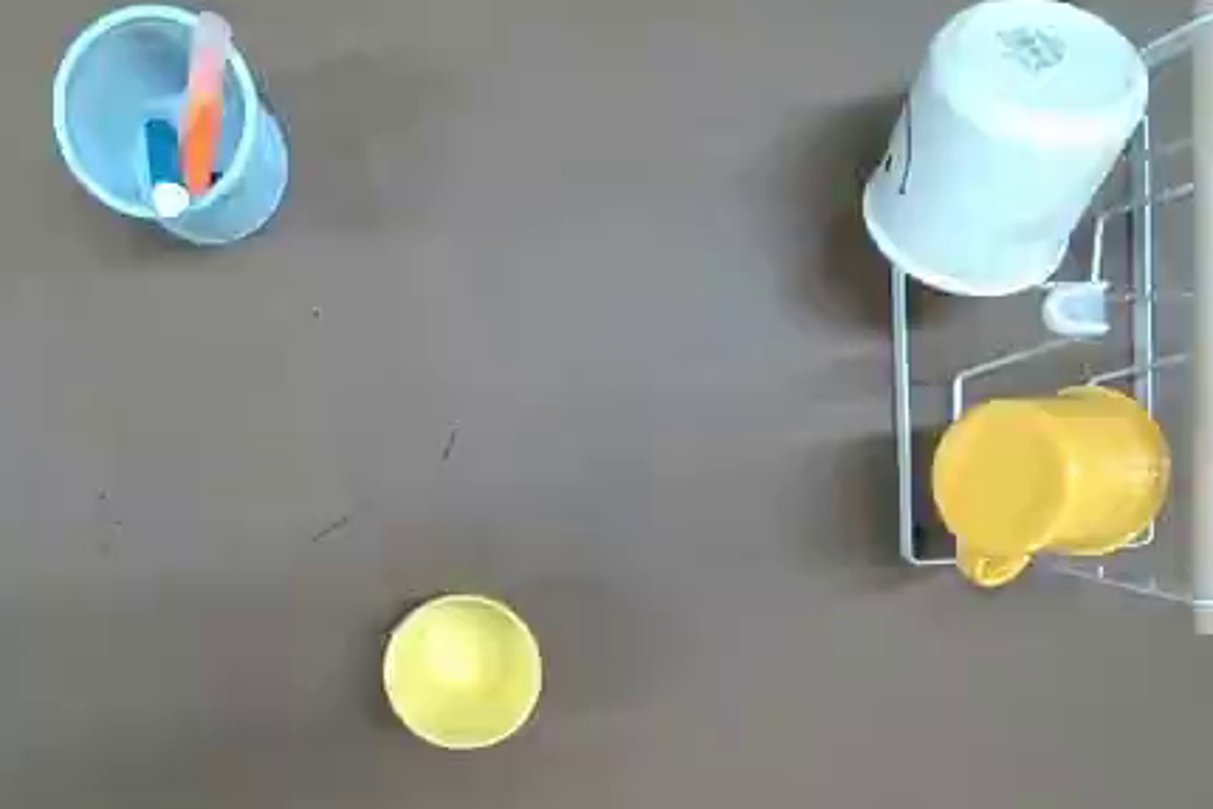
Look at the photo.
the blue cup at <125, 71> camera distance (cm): 49.8
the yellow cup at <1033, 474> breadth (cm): 9.6
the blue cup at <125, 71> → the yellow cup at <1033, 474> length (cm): 43.8
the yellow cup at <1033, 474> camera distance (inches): 17.5
